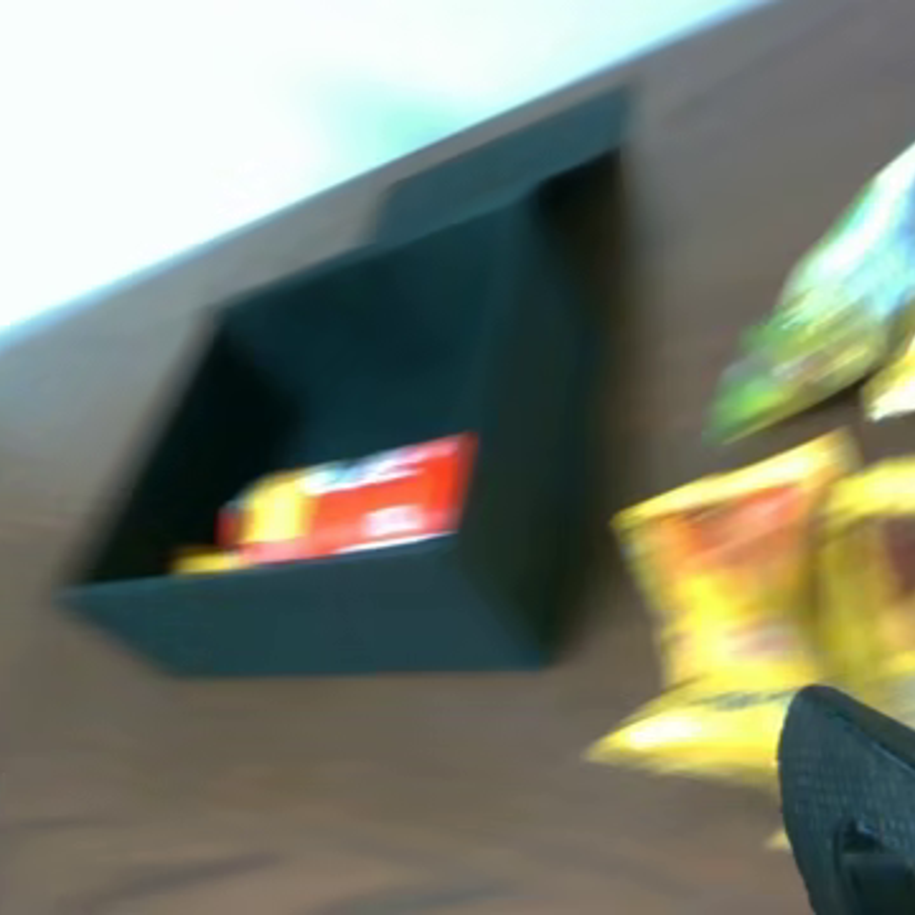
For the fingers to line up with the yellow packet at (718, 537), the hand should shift 102 millimetres to the right.
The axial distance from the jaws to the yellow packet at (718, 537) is 138 millimetres.
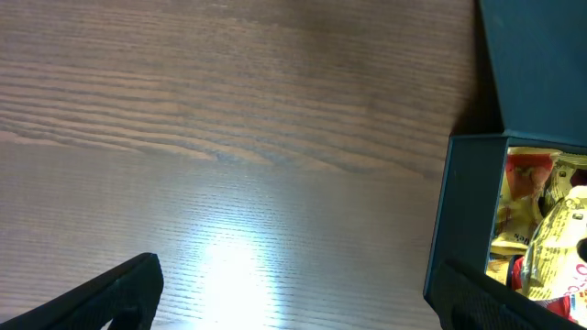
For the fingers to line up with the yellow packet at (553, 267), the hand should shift 225 millimetres to the right.
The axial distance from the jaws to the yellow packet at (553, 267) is 122 millimetres.
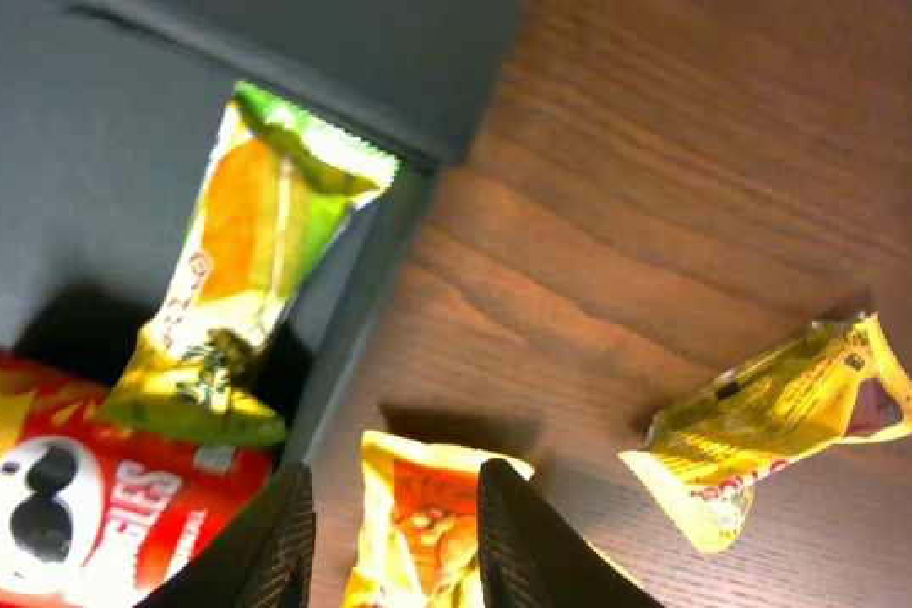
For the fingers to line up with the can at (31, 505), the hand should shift 95 millimetres to the left.
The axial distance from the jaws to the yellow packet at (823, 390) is 93 millimetres.
